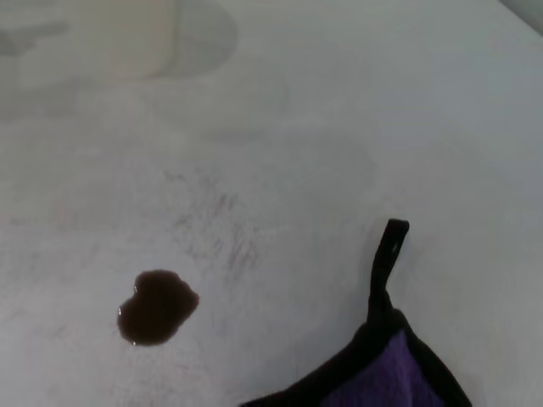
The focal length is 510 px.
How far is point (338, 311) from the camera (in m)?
0.241
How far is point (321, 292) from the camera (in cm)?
24.6
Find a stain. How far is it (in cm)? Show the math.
Pixel: (156, 306)
Opposite edges: (126, 339), (179, 277)
Size in pixels = √((179 - 126)² + (339 - 277)²) = 82 px
True size ≈ 3.5 cm
Distance = focal length · true size / size in pixels = 510 · 3.5 / 82 = 21.8 cm
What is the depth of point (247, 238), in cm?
25.7
